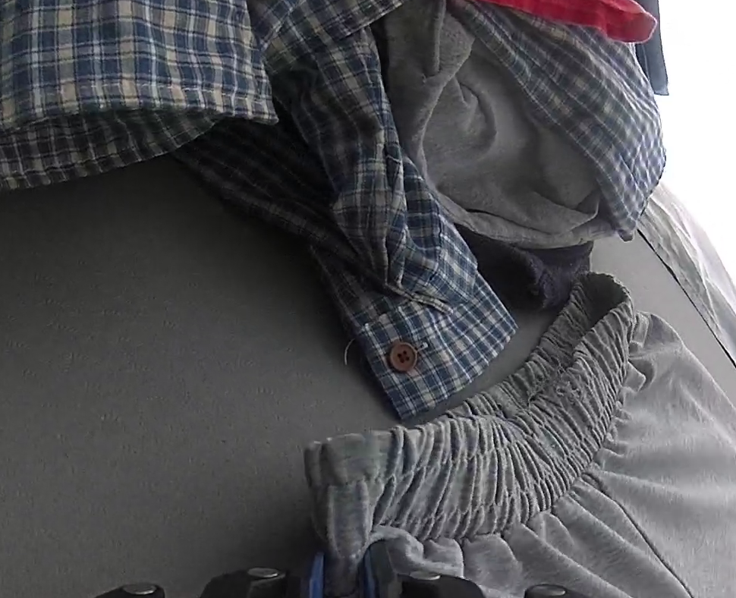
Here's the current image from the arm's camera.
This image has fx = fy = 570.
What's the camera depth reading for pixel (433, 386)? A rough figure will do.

About 242 mm.

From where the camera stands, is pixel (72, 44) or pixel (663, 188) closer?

Pixel (72, 44).

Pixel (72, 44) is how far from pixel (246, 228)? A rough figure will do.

About 142 mm.

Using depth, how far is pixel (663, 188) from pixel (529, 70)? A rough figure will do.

About 391 mm.

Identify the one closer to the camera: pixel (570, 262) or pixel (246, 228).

Pixel (246, 228).

